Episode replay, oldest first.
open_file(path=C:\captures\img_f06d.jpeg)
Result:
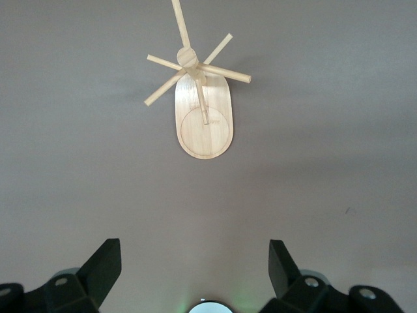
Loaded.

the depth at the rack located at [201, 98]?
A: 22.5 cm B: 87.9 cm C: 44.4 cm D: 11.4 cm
C
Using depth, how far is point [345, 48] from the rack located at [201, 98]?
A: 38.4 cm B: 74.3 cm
A
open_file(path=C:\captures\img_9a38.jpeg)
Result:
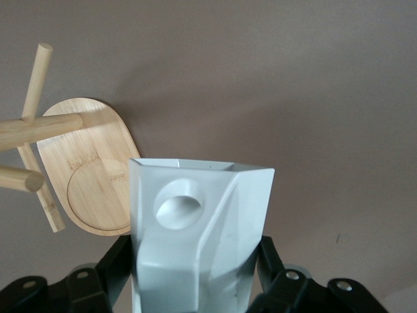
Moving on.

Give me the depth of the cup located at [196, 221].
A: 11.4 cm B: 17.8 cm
A
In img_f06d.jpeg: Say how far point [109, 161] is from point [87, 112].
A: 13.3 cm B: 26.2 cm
A
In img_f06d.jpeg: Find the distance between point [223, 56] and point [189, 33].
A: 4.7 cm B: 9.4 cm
B
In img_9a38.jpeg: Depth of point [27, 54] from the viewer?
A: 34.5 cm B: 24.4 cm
A
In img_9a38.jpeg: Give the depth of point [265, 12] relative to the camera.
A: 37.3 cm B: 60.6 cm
A
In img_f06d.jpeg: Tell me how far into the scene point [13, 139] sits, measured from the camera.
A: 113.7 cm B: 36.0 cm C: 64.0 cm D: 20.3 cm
C
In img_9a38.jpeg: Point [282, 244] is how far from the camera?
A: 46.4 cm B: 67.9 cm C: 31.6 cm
A
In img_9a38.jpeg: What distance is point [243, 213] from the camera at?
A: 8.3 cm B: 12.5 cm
B
